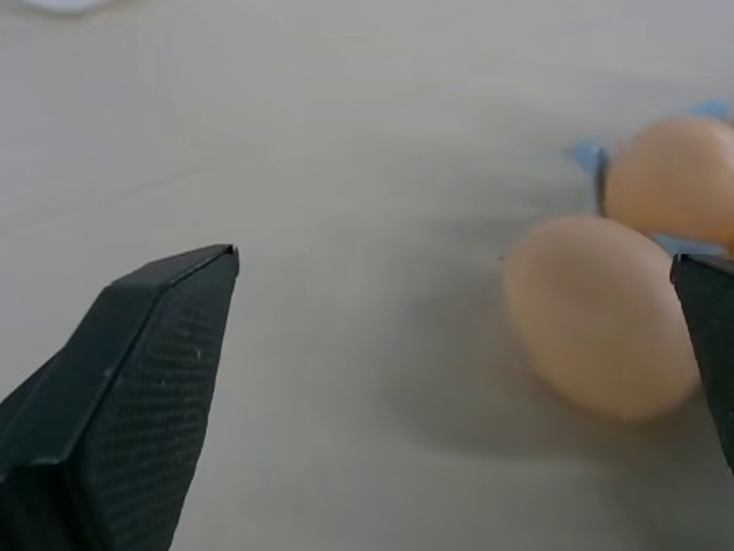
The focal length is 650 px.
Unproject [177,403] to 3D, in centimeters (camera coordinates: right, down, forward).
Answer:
(-2.2, 1.5, 7.9)

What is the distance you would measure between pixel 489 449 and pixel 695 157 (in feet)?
0.285

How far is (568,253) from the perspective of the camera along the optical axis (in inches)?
5.83

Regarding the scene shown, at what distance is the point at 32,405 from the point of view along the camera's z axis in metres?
0.064

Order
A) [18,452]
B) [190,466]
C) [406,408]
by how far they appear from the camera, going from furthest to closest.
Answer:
[406,408] > [190,466] > [18,452]

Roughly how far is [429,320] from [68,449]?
0.112 meters

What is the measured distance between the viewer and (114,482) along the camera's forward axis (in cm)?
6.5

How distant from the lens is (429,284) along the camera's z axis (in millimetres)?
173

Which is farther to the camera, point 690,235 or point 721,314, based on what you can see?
point 690,235

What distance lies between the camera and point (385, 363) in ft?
0.498

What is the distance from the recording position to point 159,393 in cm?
7.4

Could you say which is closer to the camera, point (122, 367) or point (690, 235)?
point (122, 367)

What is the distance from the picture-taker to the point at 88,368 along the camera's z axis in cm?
6.7

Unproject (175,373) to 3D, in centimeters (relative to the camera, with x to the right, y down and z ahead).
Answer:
(-2.2, 1.1, 7.8)

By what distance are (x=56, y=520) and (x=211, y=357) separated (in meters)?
0.034

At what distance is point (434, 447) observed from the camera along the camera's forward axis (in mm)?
137

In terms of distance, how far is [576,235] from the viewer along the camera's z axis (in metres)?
0.150

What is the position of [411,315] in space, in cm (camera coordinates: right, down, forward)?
(1.1, 1.0, 16.4)

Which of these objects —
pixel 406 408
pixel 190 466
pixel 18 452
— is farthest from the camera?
pixel 406 408

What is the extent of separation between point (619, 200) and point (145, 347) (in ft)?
0.440

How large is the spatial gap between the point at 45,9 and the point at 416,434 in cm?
26.2
